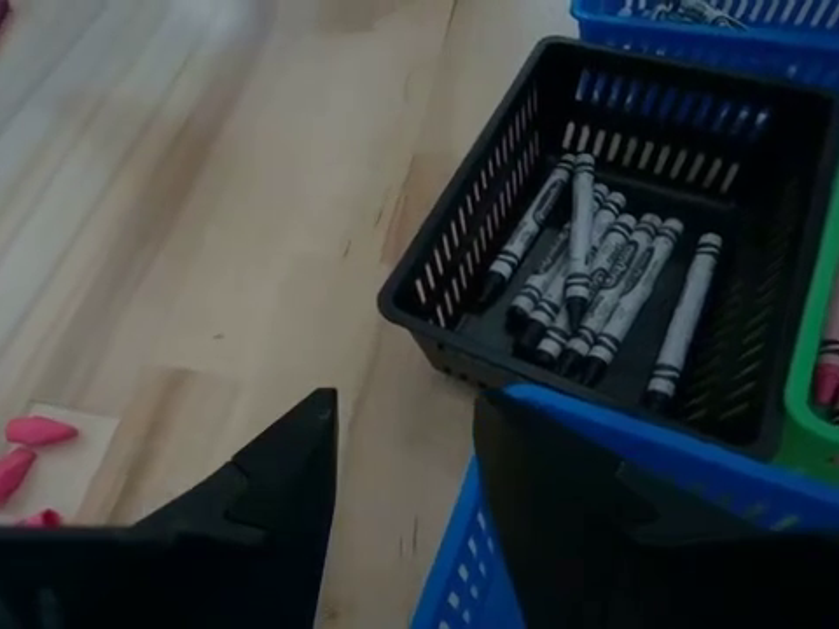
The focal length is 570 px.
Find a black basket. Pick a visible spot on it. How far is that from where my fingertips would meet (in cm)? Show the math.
Where the fingertips would meet: pixel (416, 418), depth ~ 11.0 cm
Black basket: pixel (715, 142), depth ~ 23.0 cm
Ahead = object depth - fingertip depth = 23.0 - 11.0 = 12.0 cm
Right of the fingertips ~ 13.4 cm
Down from the fingertips ~ -9.2 cm
Distance = sqrt(ahead**2 + right**2 + down**2) = sqrt(12.0**2 + 13.4**2 + (-9.2)**2) = 20.2 cm
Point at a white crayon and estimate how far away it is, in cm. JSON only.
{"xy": [700, 276], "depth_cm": 21.7}
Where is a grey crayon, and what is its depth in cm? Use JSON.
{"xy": [614, 332], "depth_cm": 20.9}
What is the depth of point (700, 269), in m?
0.218
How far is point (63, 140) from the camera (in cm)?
33.2
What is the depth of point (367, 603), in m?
0.181
